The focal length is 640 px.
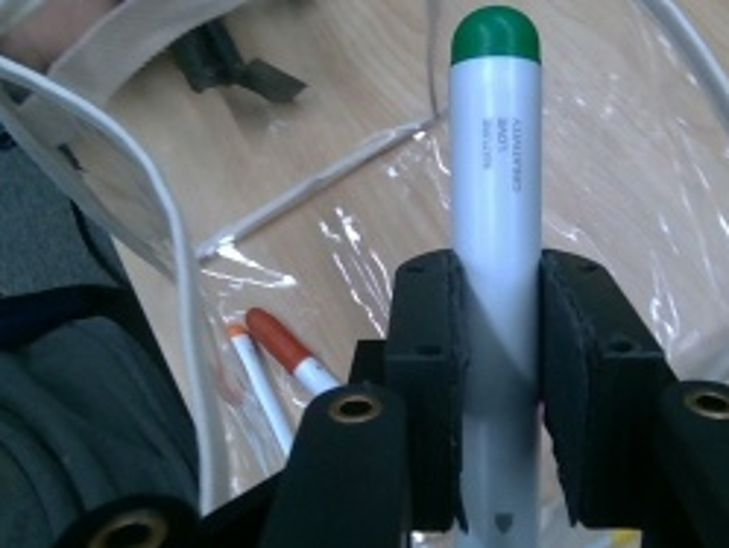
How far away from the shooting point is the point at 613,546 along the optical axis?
1.023 feet

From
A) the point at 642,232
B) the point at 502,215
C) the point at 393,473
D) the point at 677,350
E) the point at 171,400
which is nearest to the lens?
the point at 393,473

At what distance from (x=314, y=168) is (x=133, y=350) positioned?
0.18 metres

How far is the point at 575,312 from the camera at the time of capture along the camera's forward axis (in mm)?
82

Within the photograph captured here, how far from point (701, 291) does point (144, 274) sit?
33.6cm

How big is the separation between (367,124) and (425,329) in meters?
0.36

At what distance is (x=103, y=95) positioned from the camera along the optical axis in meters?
0.27

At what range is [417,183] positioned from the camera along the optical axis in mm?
406

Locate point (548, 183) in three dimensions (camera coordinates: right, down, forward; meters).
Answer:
(0.118, -0.058, 0.394)

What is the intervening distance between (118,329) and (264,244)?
0.497 ft

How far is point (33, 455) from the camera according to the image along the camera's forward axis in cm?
37.3

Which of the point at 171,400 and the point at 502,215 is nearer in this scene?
the point at 502,215

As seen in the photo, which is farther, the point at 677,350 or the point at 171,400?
the point at 171,400

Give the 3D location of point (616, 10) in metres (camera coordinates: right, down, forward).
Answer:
(0.182, -0.191, 0.436)

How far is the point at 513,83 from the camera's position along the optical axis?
10.4cm

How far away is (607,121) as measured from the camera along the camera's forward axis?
405 millimetres

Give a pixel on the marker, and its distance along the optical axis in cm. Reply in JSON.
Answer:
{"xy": [496, 244], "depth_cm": 10.4}

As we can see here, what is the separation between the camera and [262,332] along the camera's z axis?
368 mm
